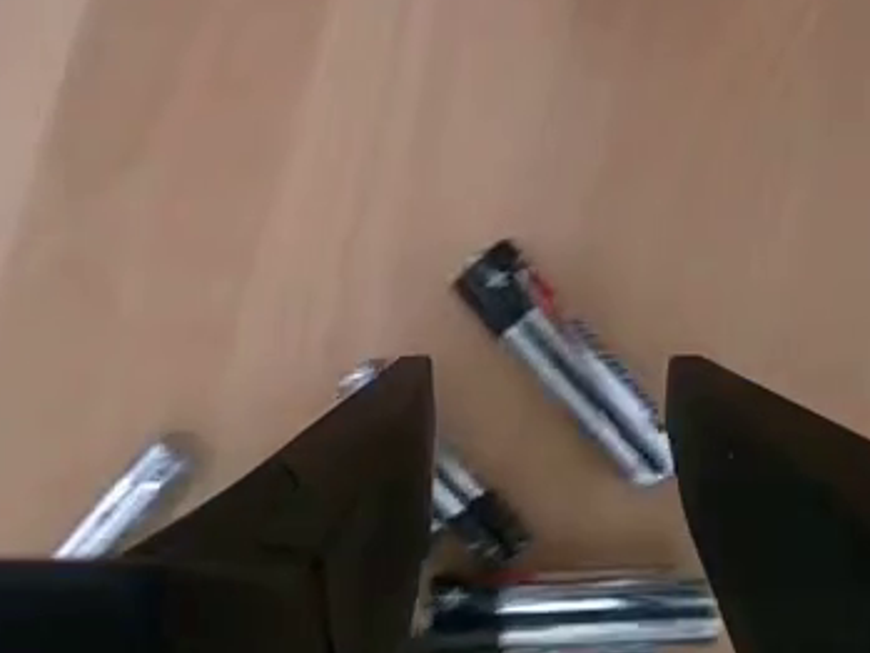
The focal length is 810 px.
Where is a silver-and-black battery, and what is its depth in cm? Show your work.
Pixel: (504, 287)
Endpoints: (547, 390), (598, 343)
Apparent size = √((598 - 547)² + (390 - 343)²) = 69 px
Actual size ≈ 1.2 cm
Distance = focal length · actual size / apparent size = 810 · 1.2 / 69 = 14.1 cm
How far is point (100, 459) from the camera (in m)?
0.153
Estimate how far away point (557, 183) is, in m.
0.156
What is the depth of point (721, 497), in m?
0.091
